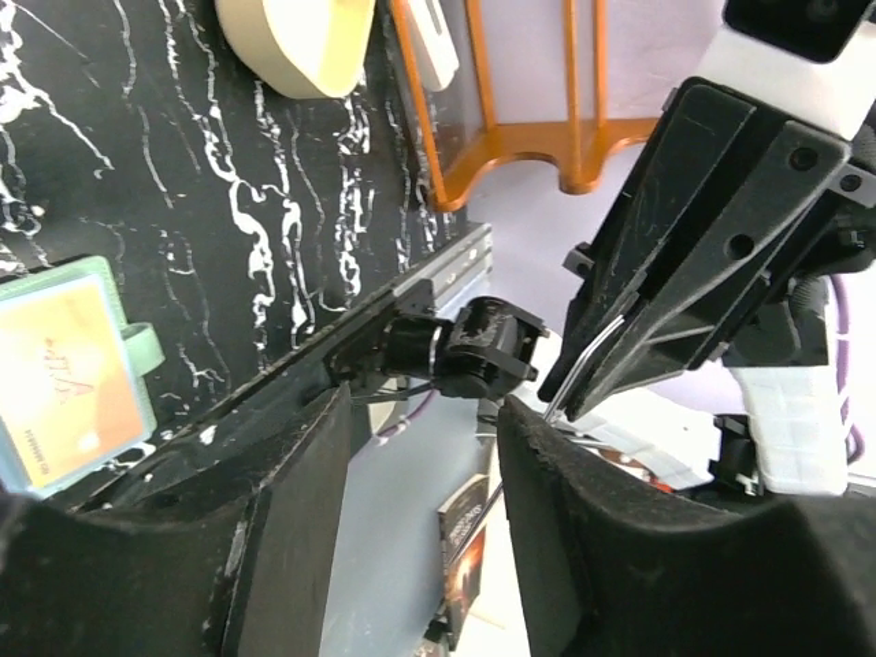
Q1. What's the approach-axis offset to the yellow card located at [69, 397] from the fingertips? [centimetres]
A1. About 5.5 centimetres.

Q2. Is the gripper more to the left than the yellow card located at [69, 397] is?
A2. No.

